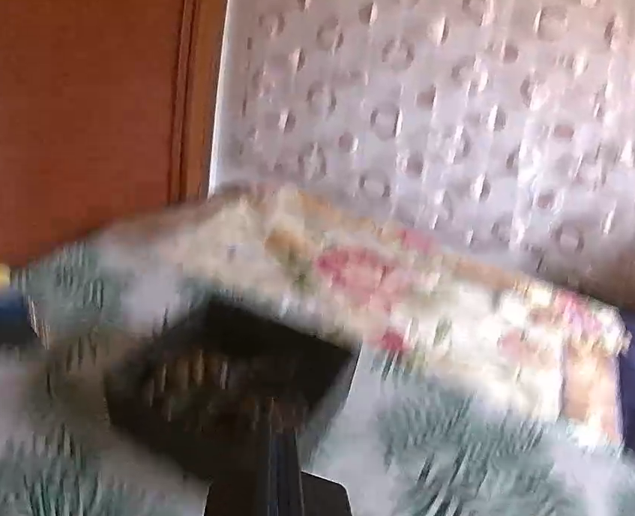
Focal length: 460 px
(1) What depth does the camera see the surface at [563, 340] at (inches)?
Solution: 41.7 inches
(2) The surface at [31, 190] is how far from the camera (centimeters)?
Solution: 92.4 centimeters
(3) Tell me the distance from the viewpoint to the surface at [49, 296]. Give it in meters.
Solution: 0.410 meters
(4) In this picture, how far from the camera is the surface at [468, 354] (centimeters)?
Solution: 93.7 centimeters
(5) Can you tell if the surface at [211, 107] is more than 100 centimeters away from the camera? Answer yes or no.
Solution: yes
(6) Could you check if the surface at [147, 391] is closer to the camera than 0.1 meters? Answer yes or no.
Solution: no
